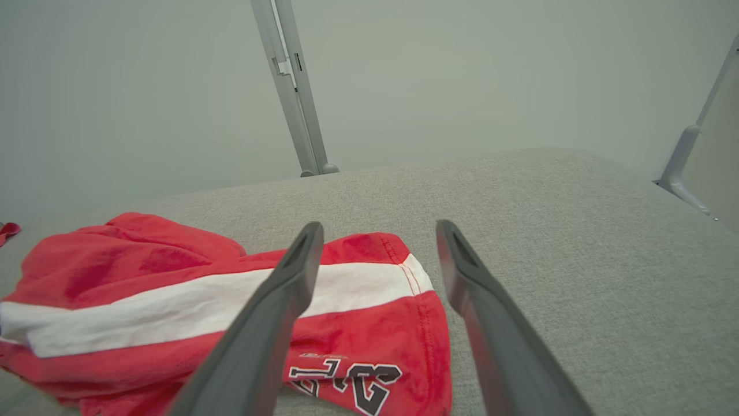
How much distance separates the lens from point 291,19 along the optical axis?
22.10 inches

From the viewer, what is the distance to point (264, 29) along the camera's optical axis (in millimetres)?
562

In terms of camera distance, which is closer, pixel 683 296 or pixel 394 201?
pixel 683 296

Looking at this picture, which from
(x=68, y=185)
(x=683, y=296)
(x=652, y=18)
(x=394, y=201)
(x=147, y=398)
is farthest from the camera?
(x=68, y=185)

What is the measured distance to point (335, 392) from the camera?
15.8cm

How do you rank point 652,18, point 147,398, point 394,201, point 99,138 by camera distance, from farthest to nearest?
point 99,138 → point 652,18 → point 394,201 → point 147,398

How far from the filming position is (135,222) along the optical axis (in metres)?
0.237

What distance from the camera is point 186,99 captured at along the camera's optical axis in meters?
0.629

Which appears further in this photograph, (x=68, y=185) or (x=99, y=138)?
(x=68, y=185)

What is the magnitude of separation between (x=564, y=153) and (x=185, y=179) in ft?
2.736

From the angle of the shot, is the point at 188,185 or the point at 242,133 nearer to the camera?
the point at 242,133

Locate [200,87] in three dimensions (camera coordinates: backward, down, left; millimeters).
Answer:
(-616, -264, 371)

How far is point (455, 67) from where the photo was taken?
615 millimetres

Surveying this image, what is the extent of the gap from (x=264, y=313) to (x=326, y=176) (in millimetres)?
371

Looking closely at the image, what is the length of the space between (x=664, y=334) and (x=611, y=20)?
68.4cm

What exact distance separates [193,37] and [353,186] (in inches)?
19.47

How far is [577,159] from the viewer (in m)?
0.383

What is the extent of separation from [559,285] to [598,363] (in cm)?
5.8

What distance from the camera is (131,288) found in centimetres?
16.8

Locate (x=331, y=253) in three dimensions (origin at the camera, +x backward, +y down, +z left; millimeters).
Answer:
(-242, 40, 31)

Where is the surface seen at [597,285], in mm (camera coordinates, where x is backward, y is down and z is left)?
(-208, 58, -171)

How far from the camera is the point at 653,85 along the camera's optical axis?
633mm

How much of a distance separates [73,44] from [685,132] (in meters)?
1.436
